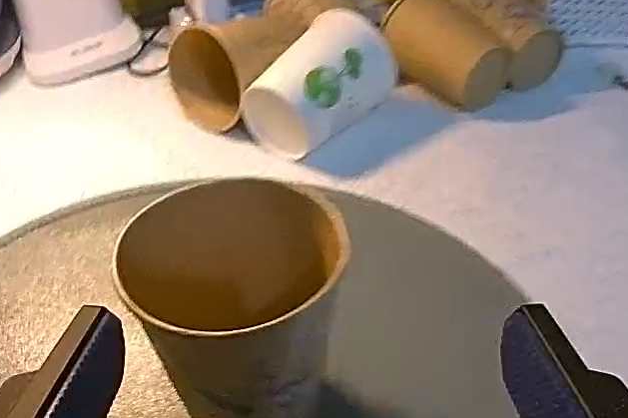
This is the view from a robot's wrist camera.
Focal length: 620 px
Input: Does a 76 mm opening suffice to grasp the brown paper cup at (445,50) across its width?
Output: Yes.
